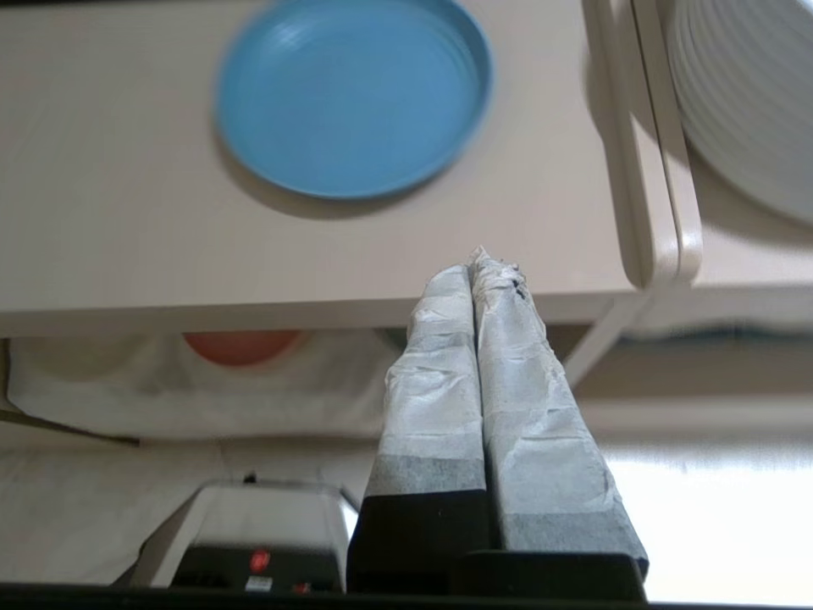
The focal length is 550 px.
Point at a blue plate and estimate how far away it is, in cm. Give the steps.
Location: (354, 90)
Edges: (218, 99), (488, 99)
Size in pixels = 488 - 218 = 270 px
True size ≈ 18.8 cm
Depth = focal length * true size / size in pixels = 550 * 18.8 / 270 = 38.3 cm
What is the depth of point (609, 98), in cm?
38.8
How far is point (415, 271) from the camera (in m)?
0.35
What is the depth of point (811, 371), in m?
0.81
